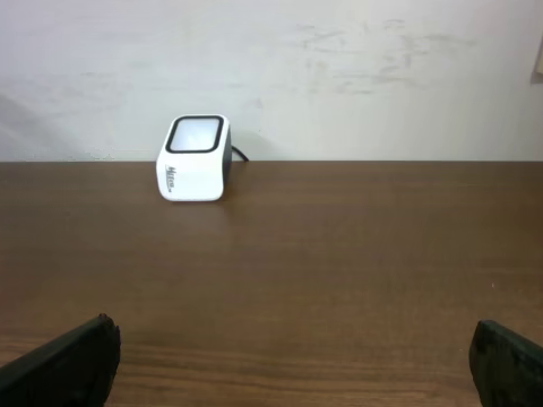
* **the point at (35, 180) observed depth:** 60.8 centimeters
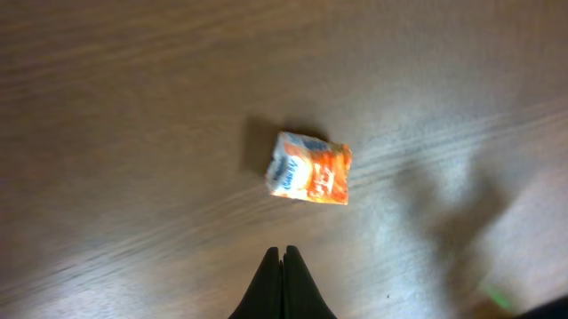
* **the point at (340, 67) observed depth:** 25.3 centimeters
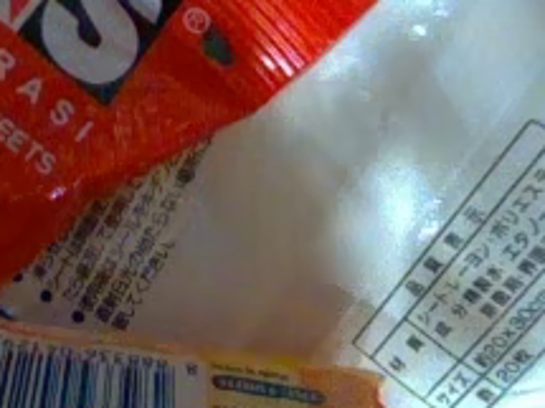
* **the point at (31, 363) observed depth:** 10.2 centimeters
